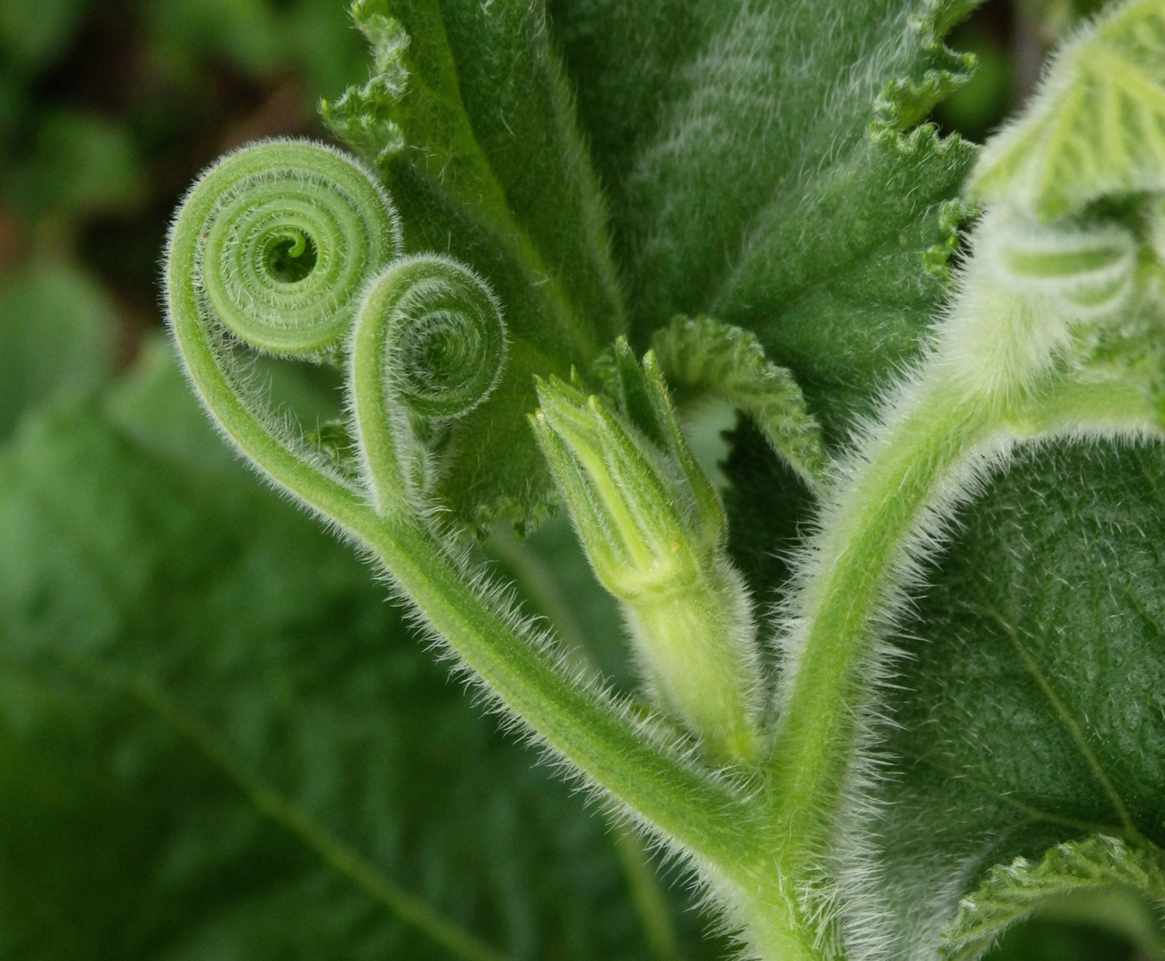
Looking at the small tendril spiral seen at <419, 366>, how wide is it?
=> 0.9 cm
How wide do my fingers need to spread to hold the spiral tendril coil seen at <287, 242>?
1: 2.7 cm
2: 1.4 cm
=> 2
What distance separates the green stem seen at <477, 624> from the camera?
1: 25.0 cm
2: 48.6 cm
3: 6.6 cm
4: 12.8 cm
=> 4
How long is the small tendril spiral seen at <419, 366>?
=> 1.6 cm
Give me the depth of the small tendril spiral seen at <419, 366>.
1: 21.7 cm
2: 4.8 cm
3: 8.0 cm
4: 13.2 cm
=> 4
how long the green stem seen at <477, 624> is?
1: 5.0 cm
2: 22.8 cm
3: 10.7 cm
=> 1
How much distance lies between the green stem seen at <477, 624> and the green leaf seen at <742, 387>, point to point?
1: 2.5 cm
2: 7.4 cm
3: 4.3 cm
=> 1
